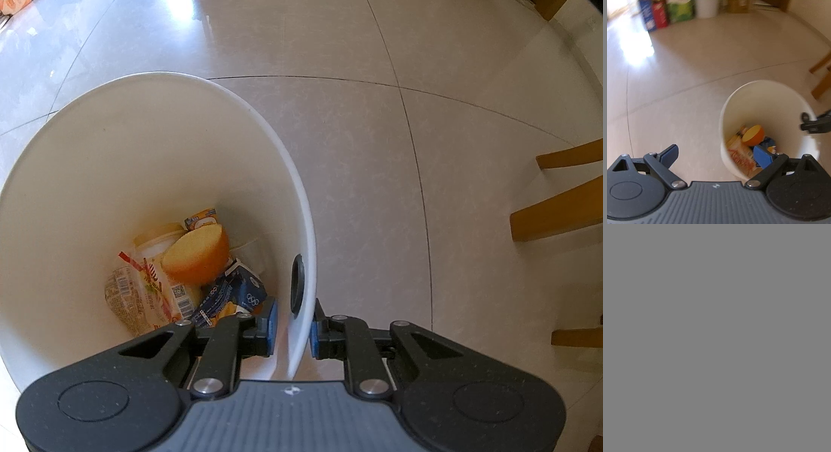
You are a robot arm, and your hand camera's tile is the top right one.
the white bucket at (706, 8) to the surface at (789, 209) dist	51.6 inches
nearest pick (the surface at (664, 49), the white bucket at (706, 8))	The surface at (664, 49)
distance camera to the surface at (701, 18)	38.2 inches
